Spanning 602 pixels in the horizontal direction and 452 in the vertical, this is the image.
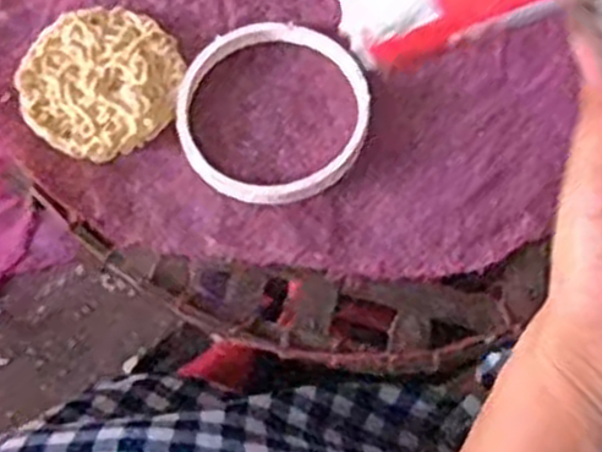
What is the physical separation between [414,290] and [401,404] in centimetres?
10.9

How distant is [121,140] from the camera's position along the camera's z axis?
17.19 inches

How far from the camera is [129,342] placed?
0.620 m

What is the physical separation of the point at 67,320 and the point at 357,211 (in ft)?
0.899

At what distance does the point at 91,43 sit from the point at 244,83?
7.5cm

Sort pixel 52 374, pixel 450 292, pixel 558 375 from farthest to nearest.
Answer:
pixel 52 374, pixel 450 292, pixel 558 375

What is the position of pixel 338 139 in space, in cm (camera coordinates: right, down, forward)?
(1.7, -4.0, 44.8)

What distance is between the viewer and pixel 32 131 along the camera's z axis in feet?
1.446

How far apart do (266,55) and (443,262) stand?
0.129 metres

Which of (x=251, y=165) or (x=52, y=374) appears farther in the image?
(x=52, y=374)

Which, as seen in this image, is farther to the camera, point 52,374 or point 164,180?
point 52,374

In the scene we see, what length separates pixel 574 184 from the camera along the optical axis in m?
0.296

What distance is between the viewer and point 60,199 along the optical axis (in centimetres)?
43.1

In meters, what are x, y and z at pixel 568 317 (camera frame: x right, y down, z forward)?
(0.081, 0.028, 0.302)

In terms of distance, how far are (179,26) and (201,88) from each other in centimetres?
3.8

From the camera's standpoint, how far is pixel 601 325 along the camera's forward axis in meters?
0.299

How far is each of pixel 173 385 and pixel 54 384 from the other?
0.127 metres

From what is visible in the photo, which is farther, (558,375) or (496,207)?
(496,207)

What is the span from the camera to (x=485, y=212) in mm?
439

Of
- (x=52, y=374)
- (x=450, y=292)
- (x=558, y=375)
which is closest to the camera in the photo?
(x=558, y=375)

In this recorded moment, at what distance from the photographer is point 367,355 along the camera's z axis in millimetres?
414

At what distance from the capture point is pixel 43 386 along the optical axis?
0.616 metres

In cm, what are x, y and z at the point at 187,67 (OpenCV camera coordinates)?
(-5.3, -7.5, 45.7)
